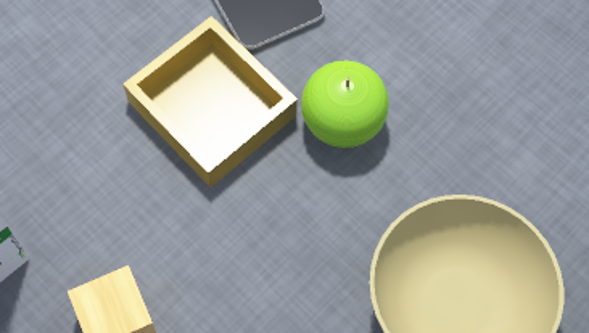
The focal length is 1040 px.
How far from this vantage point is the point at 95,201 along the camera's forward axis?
0.774 m

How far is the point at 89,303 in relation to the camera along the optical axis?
69.9 centimetres

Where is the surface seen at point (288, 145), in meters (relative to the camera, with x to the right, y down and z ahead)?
(-0.004, -0.016, 0.794)

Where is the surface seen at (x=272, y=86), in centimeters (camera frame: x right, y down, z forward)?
(-1.6, -6.0, 78.0)

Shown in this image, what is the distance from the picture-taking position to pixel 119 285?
2.310ft

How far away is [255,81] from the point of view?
80.2 cm

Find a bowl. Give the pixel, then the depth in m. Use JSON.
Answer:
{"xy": [467, 288], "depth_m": 0.749}

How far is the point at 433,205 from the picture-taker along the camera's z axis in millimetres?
731

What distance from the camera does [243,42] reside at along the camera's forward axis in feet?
2.686

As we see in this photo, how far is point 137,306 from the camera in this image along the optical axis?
699 millimetres

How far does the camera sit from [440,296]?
0.746m

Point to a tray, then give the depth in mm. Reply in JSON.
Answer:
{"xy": [211, 100], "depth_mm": 804}
